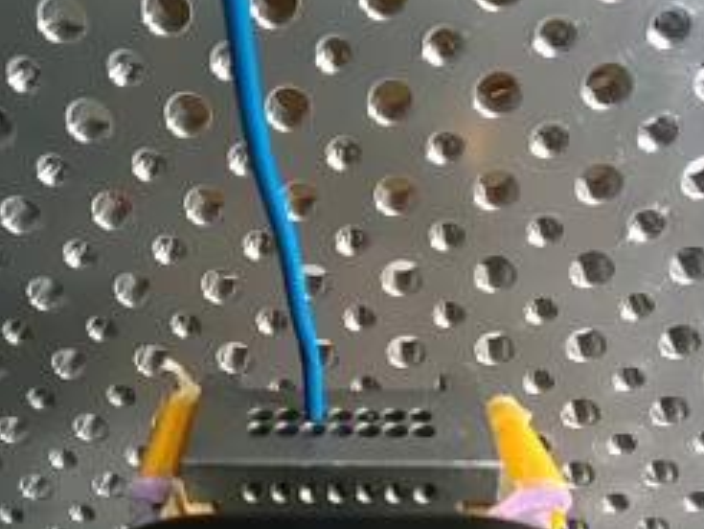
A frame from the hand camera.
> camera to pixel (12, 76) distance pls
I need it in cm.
16.8
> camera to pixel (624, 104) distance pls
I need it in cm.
16.5
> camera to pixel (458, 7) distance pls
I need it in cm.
15.7
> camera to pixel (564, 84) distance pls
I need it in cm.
16.3
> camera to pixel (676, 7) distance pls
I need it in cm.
15.6
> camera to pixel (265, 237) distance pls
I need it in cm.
18.7
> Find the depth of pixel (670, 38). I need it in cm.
16.0
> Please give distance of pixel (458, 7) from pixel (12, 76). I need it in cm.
8.6
